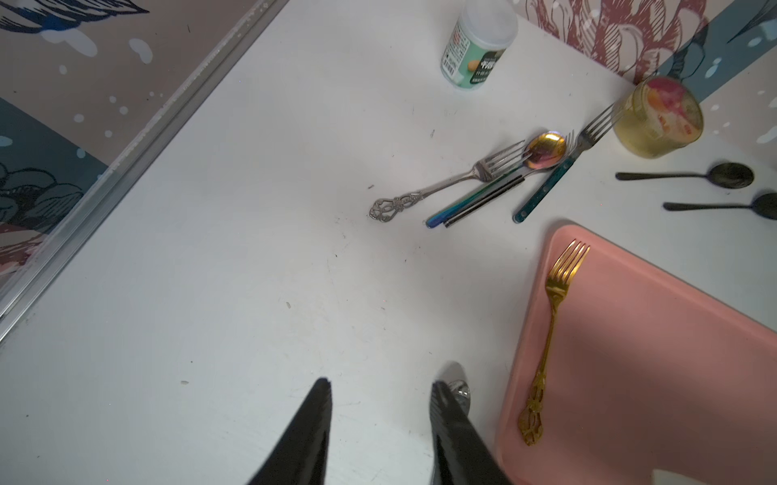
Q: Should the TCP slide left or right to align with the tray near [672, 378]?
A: right
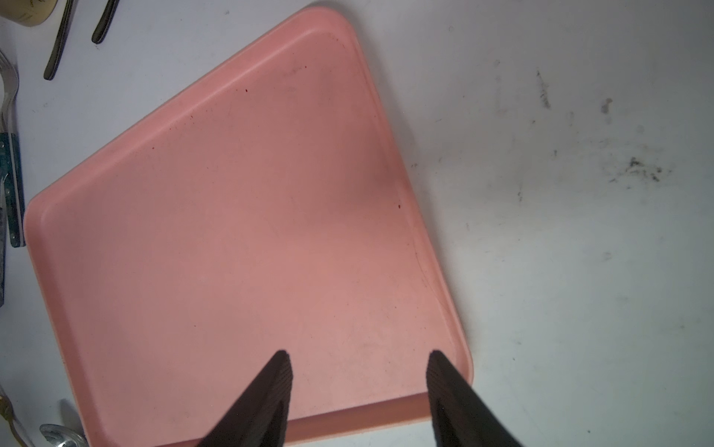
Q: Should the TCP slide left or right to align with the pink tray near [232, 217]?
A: left
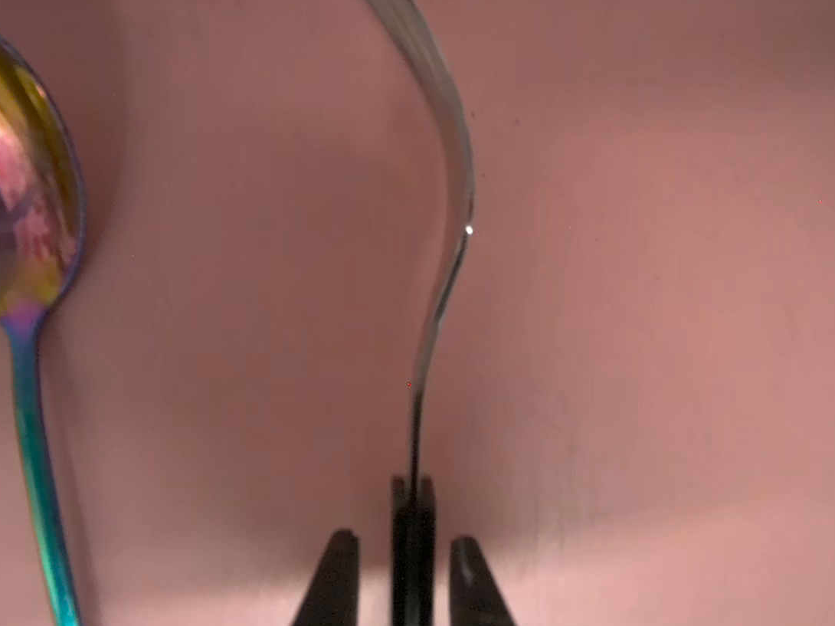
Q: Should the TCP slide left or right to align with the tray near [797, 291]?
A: right
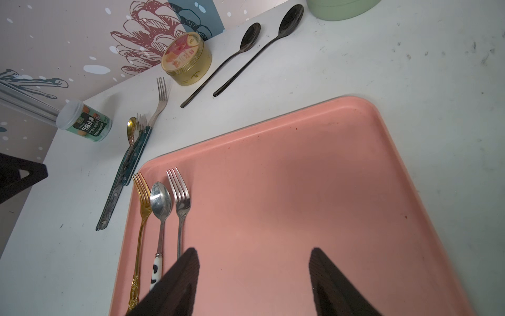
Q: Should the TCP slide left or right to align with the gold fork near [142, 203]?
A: left
